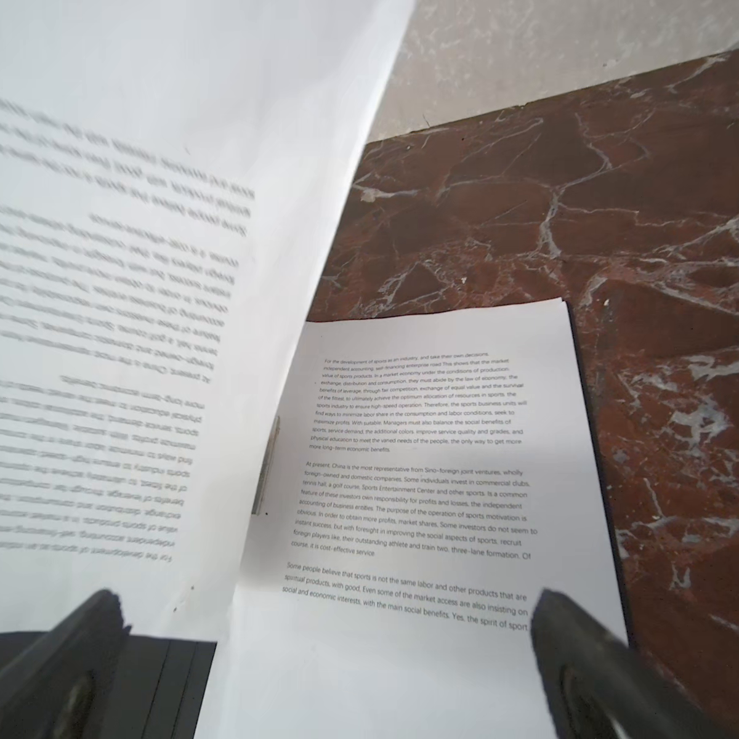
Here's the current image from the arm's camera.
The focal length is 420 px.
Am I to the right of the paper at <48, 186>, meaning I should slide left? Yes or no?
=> Yes
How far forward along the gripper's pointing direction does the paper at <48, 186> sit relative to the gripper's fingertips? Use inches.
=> 3 in
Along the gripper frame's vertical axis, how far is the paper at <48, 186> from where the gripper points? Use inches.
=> Up 3 in
